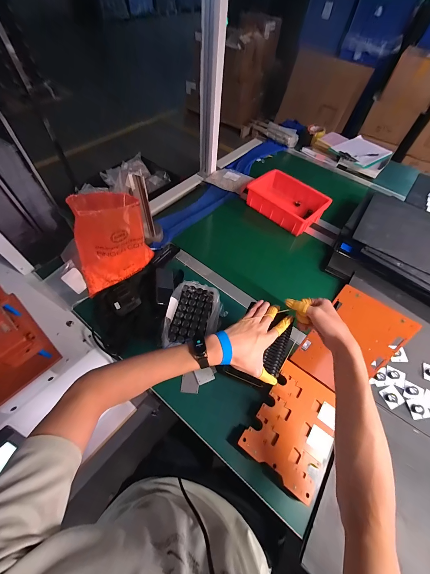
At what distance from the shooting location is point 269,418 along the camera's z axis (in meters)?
0.53

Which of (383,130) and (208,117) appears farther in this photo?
(383,130)

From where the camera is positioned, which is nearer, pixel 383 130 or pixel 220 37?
pixel 220 37

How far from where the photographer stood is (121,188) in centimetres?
119.2

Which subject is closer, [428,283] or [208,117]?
[428,283]

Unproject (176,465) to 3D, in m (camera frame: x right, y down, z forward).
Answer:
(-0.095, 0.443, 0.568)

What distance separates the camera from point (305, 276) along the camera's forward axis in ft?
3.32

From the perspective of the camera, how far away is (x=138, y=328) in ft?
2.06

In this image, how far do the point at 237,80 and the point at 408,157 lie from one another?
5.390 feet

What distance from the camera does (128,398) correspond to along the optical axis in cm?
37.0

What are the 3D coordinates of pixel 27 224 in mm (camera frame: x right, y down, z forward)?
(-1070, -355, 1308)

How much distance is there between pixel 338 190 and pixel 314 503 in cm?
129.1

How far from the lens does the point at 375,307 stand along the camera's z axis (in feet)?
1.61

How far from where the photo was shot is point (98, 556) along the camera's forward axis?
0.23m

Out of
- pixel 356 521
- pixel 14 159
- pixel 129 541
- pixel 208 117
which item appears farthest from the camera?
pixel 14 159

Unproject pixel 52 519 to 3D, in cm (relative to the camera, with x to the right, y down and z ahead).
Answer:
(-17.9, 25.7, 25.4)

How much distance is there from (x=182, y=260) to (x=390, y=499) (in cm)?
71.3

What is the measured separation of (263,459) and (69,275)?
0.70 metres

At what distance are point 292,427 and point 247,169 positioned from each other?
1090 millimetres

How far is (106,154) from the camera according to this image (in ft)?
5.42

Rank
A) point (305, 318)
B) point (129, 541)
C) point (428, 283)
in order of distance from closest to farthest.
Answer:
point (129, 541), point (305, 318), point (428, 283)

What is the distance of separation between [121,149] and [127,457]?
199.9 centimetres

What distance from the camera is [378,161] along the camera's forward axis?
1125 mm
